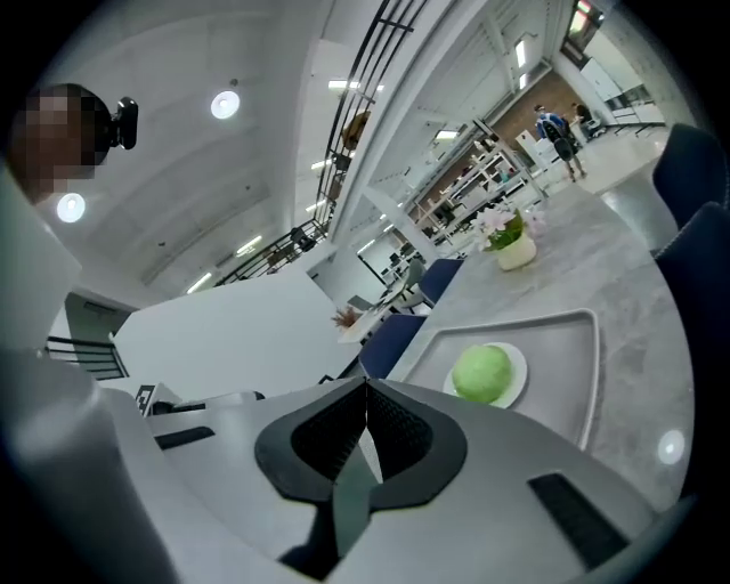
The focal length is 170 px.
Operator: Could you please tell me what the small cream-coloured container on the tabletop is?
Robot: It is a small pot holding pale flowers and green leaves.
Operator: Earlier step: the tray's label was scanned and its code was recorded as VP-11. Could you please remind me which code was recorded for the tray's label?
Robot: The code was VP-11.
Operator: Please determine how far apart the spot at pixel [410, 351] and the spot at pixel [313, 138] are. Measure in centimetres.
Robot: 654.3 centimetres
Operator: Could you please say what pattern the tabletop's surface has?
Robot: A grey, marble-like mottled pattern.
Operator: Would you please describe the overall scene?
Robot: A gripper is positioned near a table in a large, bright indoor space with white walls and ceiling lights. Dark blue chairs stand around the table, and there are railings on an upper level. A few people and some shelving can be seen in the background.
